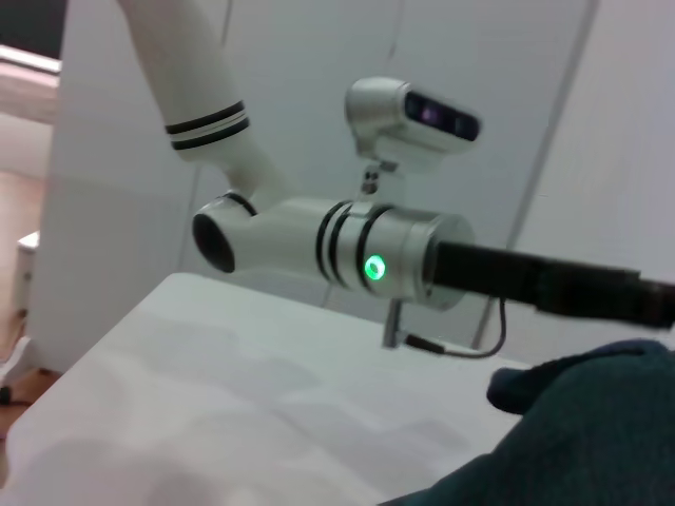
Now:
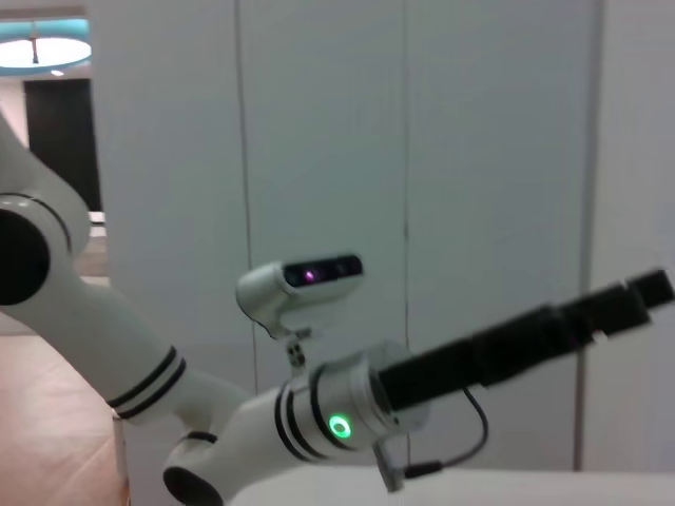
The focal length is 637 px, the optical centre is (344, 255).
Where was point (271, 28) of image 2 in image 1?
out of view
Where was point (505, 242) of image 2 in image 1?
[458, 163]
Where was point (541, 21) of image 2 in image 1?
out of view
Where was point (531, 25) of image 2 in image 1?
out of view
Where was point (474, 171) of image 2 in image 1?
[451, 86]
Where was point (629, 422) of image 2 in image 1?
[520, 343]
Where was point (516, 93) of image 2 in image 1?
[511, 21]
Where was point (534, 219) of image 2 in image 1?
[490, 148]
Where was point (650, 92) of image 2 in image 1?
[637, 45]
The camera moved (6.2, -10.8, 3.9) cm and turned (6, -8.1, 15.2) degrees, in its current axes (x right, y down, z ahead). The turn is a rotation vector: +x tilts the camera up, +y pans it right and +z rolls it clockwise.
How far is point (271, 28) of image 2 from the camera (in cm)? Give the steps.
Same point in image 1: out of view, so can't triangulate
Depth by eye ≈ 123.6 cm
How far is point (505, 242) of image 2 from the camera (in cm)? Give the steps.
Same point in image 1: (458, 163)
Lens distortion: small
Without the rotation = (458, 163) rotated by (-6, 8.1, -15.2) degrees = (531, 189)
Parallax in y = 189 - 242 = -53 px
Pixels from centre = 189 - 255 = -66 px
Depth = (focal length × move down - pixels from centre × move ahead) / parallax = (637 × (-10.8) - (-66) × 3.9) / (-53) = (-6879.6 - (-257.4)) / (-53) = -6622.2 / (-53) = 124.9 cm
